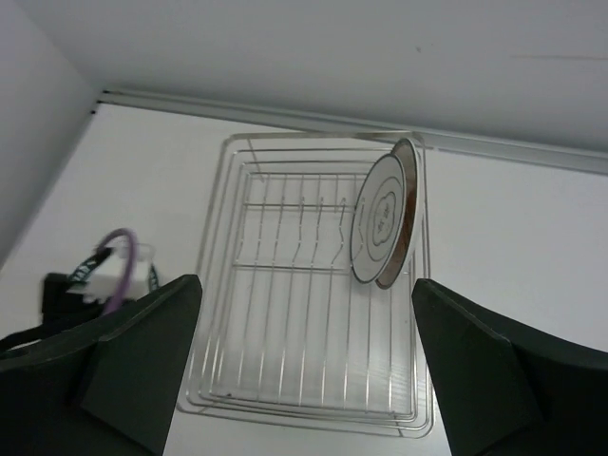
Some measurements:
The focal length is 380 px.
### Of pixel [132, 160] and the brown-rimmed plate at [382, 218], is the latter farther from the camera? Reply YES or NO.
NO

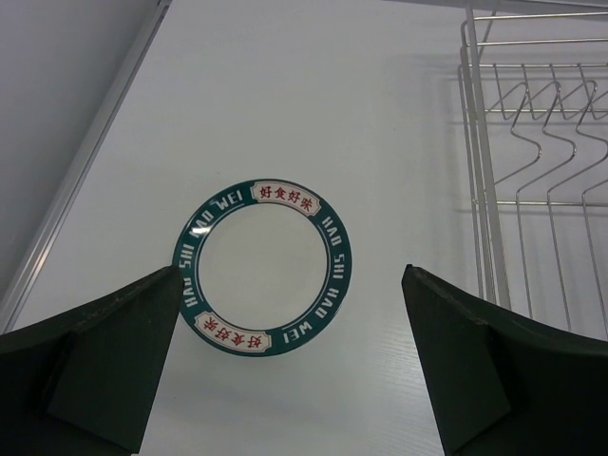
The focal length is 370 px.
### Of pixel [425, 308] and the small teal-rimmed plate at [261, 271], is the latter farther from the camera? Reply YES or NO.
YES

